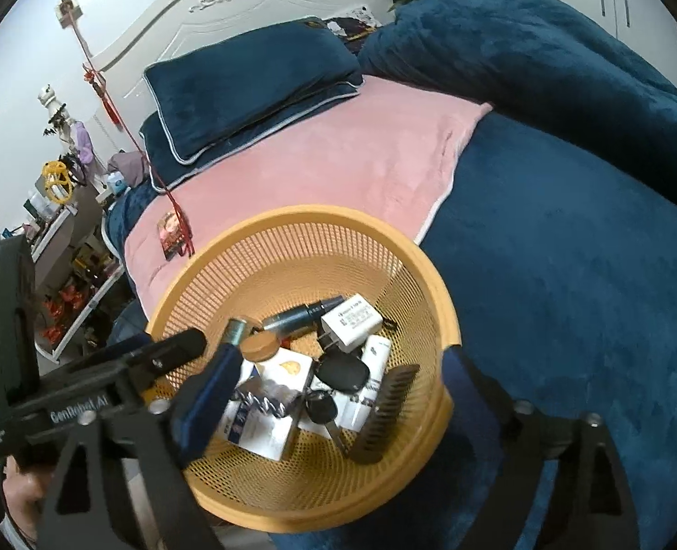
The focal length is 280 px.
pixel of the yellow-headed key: Not in frame.
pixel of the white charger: (351, 321)
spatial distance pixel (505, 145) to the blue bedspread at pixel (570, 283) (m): 0.303
